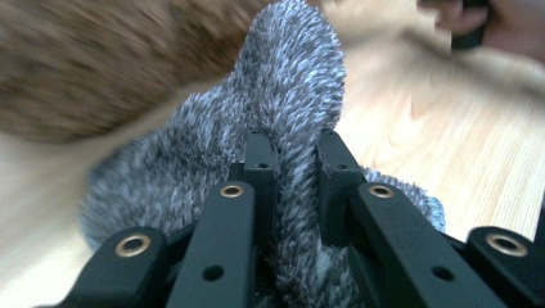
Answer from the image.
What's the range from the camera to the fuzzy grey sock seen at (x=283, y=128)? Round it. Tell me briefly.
0.10 m, roughly.
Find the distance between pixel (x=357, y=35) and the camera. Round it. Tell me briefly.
Around 0.29 m.
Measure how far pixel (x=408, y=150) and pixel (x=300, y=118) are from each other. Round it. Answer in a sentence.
They're about 0.14 m apart.
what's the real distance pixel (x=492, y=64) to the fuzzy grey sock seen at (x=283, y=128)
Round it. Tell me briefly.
approx 0.31 m
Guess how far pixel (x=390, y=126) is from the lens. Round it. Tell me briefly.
Estimated at 0.22 m.
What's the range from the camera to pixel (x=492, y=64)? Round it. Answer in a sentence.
Its depth is about 0.29 m.
